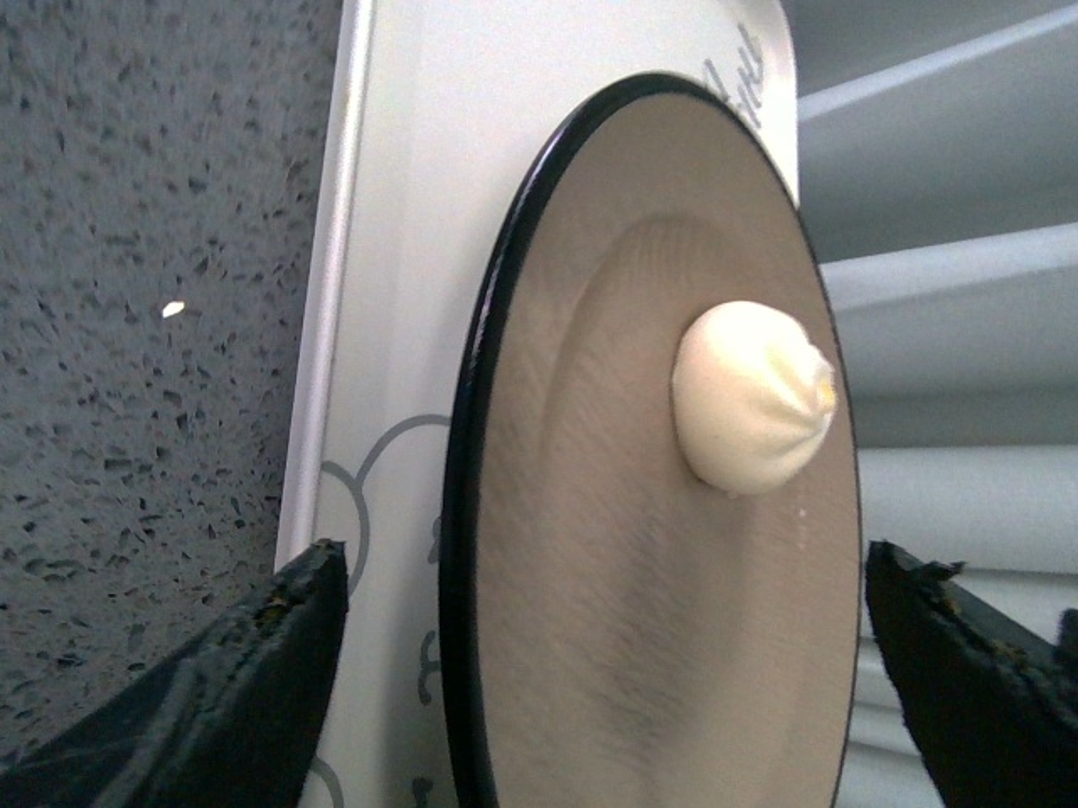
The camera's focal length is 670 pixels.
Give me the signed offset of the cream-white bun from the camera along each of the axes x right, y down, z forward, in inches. 2.3, -0.3, 7.2
